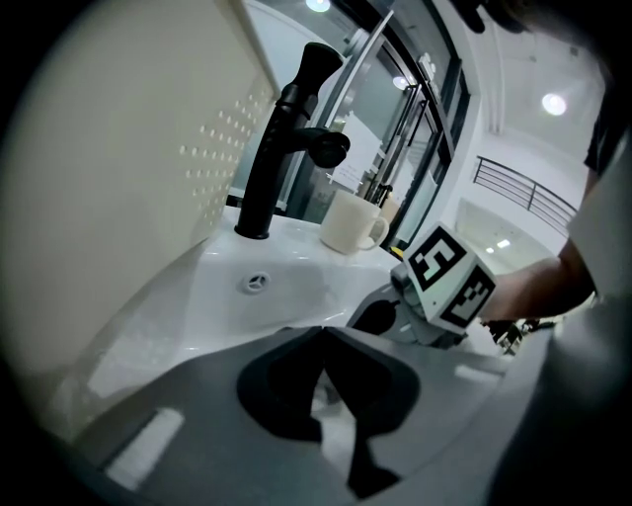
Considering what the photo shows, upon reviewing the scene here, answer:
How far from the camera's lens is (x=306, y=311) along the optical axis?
0.216 metres

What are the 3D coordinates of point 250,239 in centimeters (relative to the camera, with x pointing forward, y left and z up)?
(16.6, 8.2, 1.4)

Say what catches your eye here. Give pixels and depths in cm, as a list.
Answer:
- black faucet (281, 148): 13.3 cm

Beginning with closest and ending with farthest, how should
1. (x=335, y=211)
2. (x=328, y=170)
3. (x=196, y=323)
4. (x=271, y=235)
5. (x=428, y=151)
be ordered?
(x=196, y=323) < (x=271, y=235) < (x=335, y=211) < (x=328, y=170) < (x=428, y=151)

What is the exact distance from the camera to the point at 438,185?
2.247 metres

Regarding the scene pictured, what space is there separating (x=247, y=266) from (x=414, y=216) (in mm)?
2854

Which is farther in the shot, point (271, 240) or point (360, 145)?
point (360, 145)

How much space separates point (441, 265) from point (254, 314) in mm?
204

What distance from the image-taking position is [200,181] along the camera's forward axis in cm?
7.3

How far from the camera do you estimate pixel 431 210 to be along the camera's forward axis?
2379mm

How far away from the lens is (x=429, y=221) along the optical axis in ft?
7.946

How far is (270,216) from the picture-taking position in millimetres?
176

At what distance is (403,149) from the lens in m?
1.273

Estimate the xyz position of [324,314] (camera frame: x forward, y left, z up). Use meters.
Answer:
(0.244, -0.008, -0.108)

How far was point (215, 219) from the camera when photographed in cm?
11.8

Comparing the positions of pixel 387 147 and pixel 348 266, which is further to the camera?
pixel 387 147

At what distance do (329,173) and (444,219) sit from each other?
2.489m

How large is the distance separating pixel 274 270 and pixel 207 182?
0.109 metres
